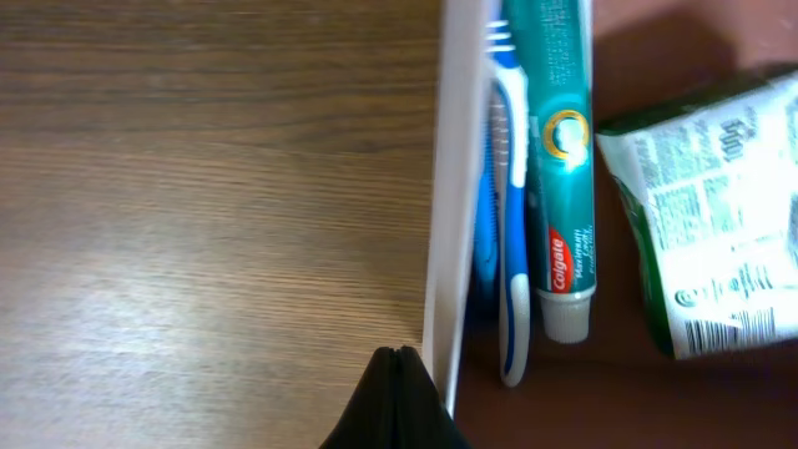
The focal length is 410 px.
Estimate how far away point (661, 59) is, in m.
0.137
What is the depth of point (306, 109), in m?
0.151
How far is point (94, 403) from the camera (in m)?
0.203
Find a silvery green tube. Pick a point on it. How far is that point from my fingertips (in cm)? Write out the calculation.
Where the fingertips would meet: at (396, 369), depth: about 9.5 cm
Silvery green tube: at (550, 23), depth: about 12.2 cm
Forward = object depth - fingertip depth = 12.2 - 9.5 = 2.7 cm
Right of the fingertips: about 4.6 cm
Down from the fingertips: about -9.5 cm
Distance = sqrt(forward^2 + right^2 + down^2) = sqrt(2.7^2 + 4.6^2 + (-9.5)^2) = 10.9 cm
